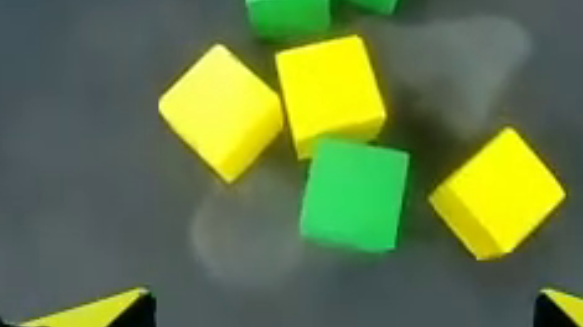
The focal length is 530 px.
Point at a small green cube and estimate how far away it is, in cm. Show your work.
Pixel: (356, 189)
Edge pixels: (345, 246), (363, 143)
Size in the image = √((363 - 345)² + (246 - 143)²) = 105 px
Real size ≈ 3.1 cm
Distance = focal length × real size / size in the image = 530 × 3.1 / 105 = 15.6 cm
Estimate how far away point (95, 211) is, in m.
0.176
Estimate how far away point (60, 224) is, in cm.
17.2
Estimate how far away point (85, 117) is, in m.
0.187
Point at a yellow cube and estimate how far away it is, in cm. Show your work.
Pixel: (224, 110)
Edge pixels: (190, 145), (257, 78)
Size in the image = √((257 - 190)² + (145 - 78)²) = 95 px
Real size ≈ 3.0 cm
Distance = focal length × real size / size in the image = 530 × 3.0 / 95 = 16.7 cm
